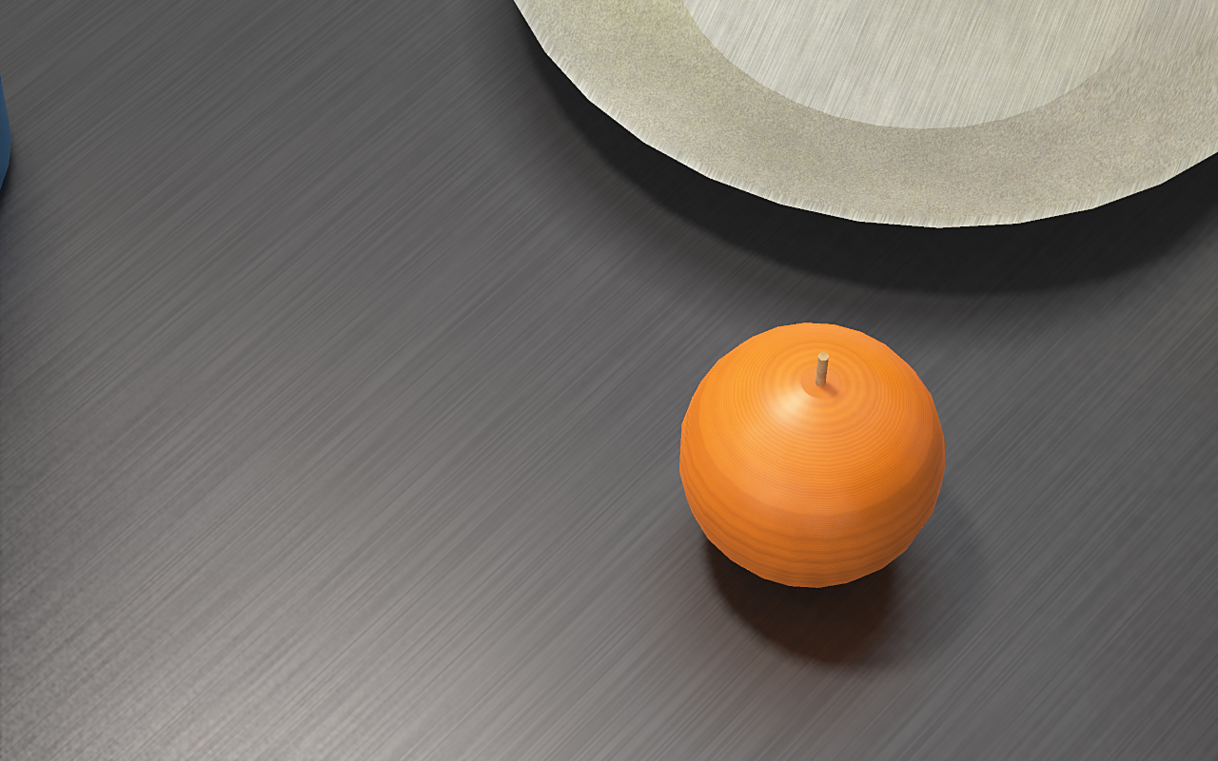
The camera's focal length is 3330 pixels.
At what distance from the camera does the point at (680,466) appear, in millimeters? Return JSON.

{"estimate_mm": 803}

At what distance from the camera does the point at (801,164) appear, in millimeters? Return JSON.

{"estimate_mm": 880}

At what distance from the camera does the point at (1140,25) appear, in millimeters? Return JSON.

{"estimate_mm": 925}

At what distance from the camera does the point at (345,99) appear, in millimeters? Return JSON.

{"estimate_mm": 910}

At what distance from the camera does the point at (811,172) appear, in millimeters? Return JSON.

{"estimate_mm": 876}

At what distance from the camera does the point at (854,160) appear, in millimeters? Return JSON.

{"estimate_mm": 886}

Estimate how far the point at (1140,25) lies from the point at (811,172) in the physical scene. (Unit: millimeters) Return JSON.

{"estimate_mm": 115}

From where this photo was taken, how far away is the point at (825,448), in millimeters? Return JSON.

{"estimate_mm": 775}

